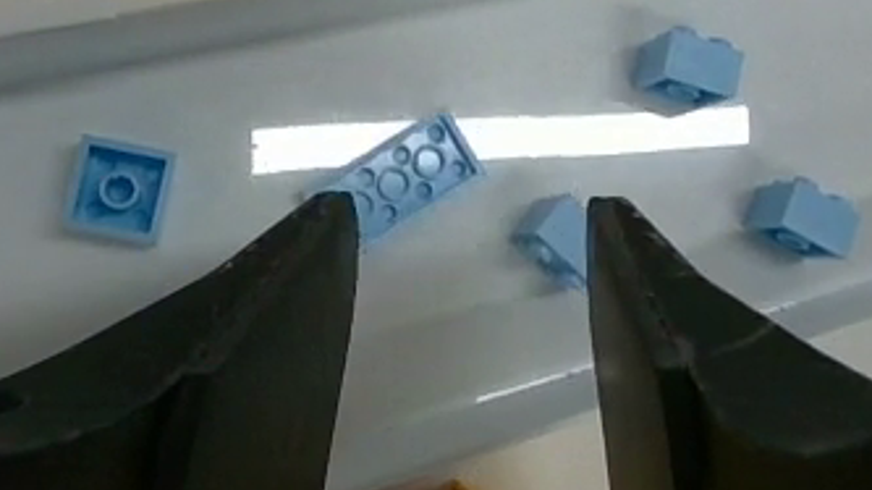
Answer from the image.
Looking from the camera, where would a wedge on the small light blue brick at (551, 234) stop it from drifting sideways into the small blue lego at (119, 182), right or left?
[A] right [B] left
B
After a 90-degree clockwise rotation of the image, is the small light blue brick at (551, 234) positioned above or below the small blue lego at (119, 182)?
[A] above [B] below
B
